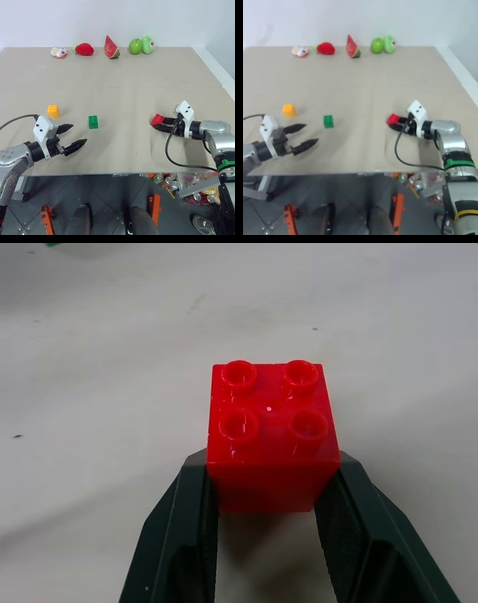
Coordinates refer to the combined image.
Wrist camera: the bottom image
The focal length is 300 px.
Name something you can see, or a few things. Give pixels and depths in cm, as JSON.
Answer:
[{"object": "red cube", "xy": [270, 438], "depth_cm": 7.3}]

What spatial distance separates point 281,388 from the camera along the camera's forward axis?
81 millimetres

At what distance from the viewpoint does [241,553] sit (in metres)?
0.089

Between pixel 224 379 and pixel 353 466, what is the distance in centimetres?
4.0

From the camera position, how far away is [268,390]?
8.1 cm

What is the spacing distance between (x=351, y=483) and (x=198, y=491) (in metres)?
0.036

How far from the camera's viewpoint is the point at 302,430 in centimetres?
7.2

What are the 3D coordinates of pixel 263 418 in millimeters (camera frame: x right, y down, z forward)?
(7, -1, 76)

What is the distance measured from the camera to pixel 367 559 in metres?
0.061

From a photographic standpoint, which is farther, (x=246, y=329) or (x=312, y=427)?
(x=246, y=329)

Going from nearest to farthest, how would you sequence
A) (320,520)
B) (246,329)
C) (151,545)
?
(151,545)
(320,520)
(246,329)

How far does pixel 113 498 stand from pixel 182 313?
0.339ft

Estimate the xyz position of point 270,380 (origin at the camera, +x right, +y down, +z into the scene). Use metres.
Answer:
(0.010, -0.012, 0.083)

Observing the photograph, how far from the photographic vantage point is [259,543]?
9.0 centimetres

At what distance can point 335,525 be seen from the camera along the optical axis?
2.80 inches

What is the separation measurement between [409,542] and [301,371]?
47mm

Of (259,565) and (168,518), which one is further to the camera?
(259,565)

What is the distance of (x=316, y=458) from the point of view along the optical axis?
0.070m
